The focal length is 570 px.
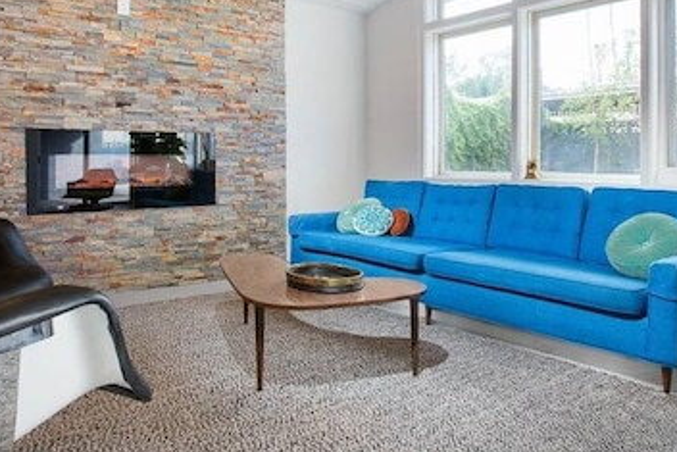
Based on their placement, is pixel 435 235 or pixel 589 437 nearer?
pixel 589 437

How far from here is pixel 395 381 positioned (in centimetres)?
266

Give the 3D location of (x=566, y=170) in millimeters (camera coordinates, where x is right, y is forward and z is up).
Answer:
(1911, 4602, 471)

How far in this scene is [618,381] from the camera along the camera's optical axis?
102 inches

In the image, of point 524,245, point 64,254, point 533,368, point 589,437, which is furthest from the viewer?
point 64,254

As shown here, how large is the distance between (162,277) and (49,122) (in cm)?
148

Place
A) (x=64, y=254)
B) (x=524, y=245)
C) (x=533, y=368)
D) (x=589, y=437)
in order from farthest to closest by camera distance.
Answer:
(x=64, y=254) → (x=524, y=245) → (x=533, y=368) → (x=589, y=437)

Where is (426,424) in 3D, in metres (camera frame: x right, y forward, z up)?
(0.34, 2.24, -0.74)

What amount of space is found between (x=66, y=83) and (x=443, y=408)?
11.8 feet

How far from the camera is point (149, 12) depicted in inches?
179

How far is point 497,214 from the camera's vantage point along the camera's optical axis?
3.93m

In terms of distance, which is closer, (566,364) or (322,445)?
(322,445)

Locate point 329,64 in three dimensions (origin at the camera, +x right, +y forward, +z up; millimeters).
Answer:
(-88, 5913, 1734)

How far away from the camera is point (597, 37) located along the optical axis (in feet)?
13.9

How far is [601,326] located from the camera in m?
2.67

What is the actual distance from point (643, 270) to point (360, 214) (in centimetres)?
218

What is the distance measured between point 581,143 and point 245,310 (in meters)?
2.93

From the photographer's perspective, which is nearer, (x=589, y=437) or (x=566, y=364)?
(x=589, y=437)

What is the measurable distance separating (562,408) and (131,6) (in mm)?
4143

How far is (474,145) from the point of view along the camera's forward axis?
536 cm

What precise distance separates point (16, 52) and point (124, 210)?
1370mm

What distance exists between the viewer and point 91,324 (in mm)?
1586

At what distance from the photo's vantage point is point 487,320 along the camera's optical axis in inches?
128
